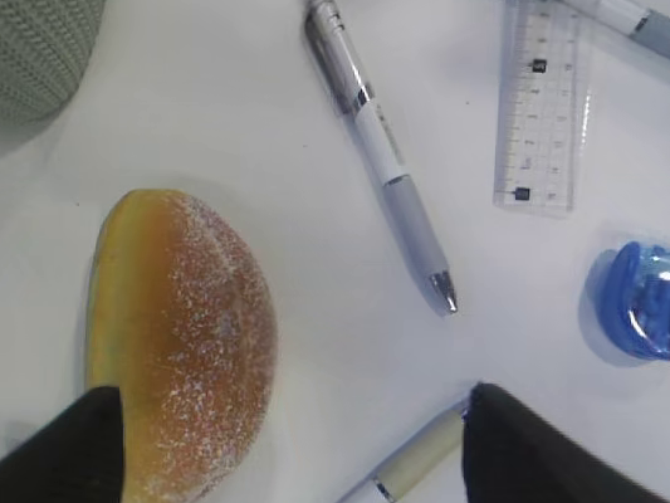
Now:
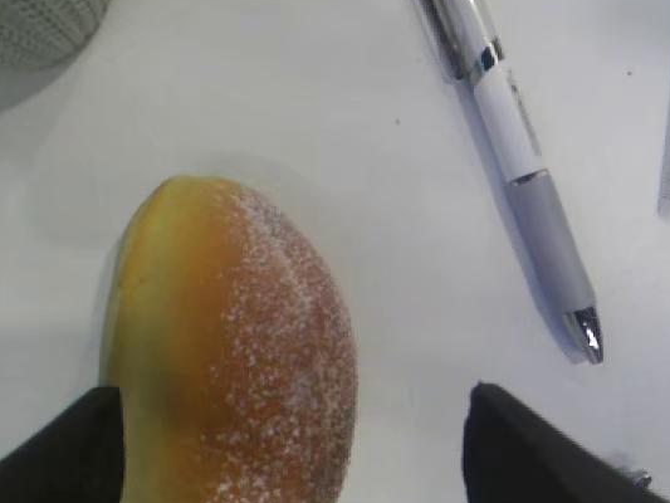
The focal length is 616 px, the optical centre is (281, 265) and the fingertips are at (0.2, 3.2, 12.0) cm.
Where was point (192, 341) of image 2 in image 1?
[148, 294]
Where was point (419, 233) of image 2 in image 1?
[322, 226]
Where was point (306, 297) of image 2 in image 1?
[230, 266]
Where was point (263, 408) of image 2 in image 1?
[198, 335]
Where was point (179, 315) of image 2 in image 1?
[138, 277]
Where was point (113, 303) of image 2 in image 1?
[94, 274]
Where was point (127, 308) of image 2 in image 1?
[103, 276]
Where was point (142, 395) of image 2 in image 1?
[115, 331]
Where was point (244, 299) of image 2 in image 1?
[183, 264]
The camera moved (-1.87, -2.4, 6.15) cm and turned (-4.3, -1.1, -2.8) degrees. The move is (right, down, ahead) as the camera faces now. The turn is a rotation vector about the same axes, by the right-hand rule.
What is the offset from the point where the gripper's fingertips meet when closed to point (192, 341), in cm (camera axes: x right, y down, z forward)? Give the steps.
Same point in image 1: (148, 294)
Lens distortion: small
Without the rotation = (148, 294) rotated by (4.3, 1.1, 2.8) degrees = (160, 242)
Parallax in y = 242 - 341 = -99 px
Pixels from centre = 242 - 265 = -23 px
Depth = (focal length * move down - pixels from centre * move ahead) / parallax = (616 * (-2.4) - (-23) * 6.15) / (-99) = (-1478.4 - (-141.45)) / (-99) = -1336.95 / (-99) = 13.5 cm
Right of the camera = (x - centre x) * depth / focal length = (192 - 281) * 13.5 / 616 = -2.0 cm
Down from the camera = (y - centre y) * depth / focal length = (341 - 265) * 13.5 / 616 = 1.7 cm
Offset = (right, down, depth) - fingertips = (-2.0, 1.7, 13.5) - (0.2, 3.2, 12.0) = (-2.2, -1.5, 1.5) cm
Between the fingers? no
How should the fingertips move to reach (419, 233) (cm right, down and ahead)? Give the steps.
Same point in image 1: (322, 226)
Lens distortion: small
Without the rotation = (322, 226) rotated by (4.3, 1.1, 2.8) degrees = (337, 182)
Parallax in x = 337 - 419 = -82 px
Pixels from centre = 337 - 281 = 56 px
Depth = (focal length * move right - pixels from centre * move ahead) / parallax = (616 * (-1.87) - 56 * 6.15) / (-82) = (-1151.92 - 344.4) / (-82) = -1496.32 / (-82) = 18.2 cm
Right of the camera = (x - centre x) * depth / focal length = (419 - 281) * 18.2 / 616 = 4.1 cm
Down from the camera = (y - centre y) * depth / focal length = (233 - 265) * 18.2 / 616 = -0.9 cm
Offset = (right, down, depth) - fingertips = (4.1, -0.9, 18.2) - (0.2, 3.2, 12.0) = (3.9, -4.1, 6.2) cm
Between the fingers? no
